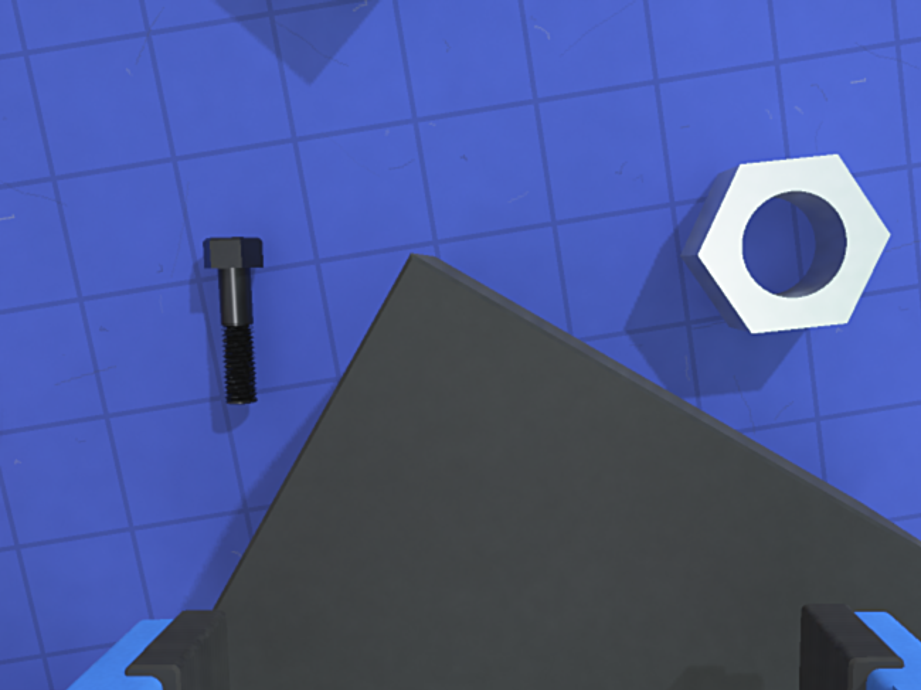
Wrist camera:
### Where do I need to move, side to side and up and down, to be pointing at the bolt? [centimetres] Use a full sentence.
In the wrist camera view, aligning the jaws with the bolt takes a move of 6.7 cm to the left and 5.6 cm up.

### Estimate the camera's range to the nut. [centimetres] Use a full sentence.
Looking through the camera, the nut is about 21.1 cm away.

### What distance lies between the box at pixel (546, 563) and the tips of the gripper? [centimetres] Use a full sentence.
The distance from the fingertips to the box is 2.3 cm.

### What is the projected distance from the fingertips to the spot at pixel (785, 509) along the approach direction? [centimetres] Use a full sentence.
Measured along the approach axis, the fingertips are short of the spot at pixel (785, 509) by 1.9 cm.

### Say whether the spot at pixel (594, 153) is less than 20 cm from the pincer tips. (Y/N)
Y

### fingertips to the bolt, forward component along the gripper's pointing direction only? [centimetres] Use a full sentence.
The axial distance from the jaws to the bolt is 7.5 cm.

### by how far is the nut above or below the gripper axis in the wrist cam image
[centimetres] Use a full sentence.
Aligning the fingers with the nut, as seen in the wrist camera, takes a vertical move of 7.7 cm up.

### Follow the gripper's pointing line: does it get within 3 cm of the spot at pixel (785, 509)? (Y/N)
N

